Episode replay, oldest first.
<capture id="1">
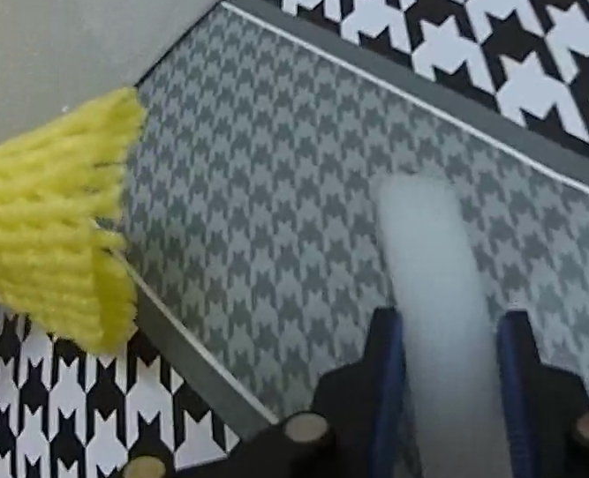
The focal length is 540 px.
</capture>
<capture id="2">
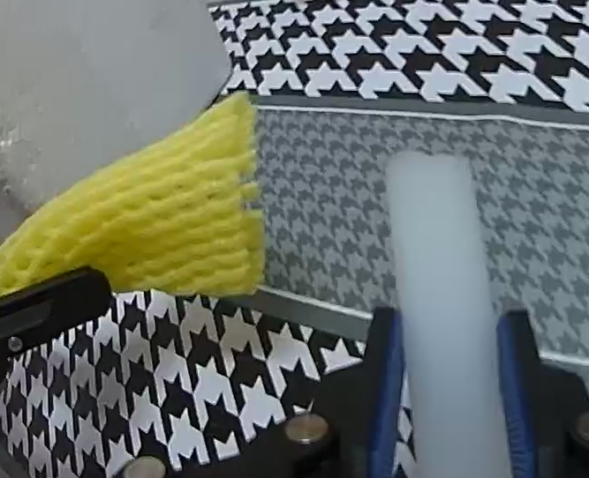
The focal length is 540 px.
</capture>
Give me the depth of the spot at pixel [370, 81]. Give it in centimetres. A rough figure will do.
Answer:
28 centimetres
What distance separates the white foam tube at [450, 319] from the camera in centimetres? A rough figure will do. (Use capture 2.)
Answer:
12 centimetres
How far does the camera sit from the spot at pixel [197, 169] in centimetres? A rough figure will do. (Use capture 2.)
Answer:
15 centimetres
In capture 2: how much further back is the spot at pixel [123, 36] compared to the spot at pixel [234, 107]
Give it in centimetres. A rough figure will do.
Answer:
10 centimetres
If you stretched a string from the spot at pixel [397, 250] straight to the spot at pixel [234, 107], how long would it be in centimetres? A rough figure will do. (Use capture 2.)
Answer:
7 centimetres
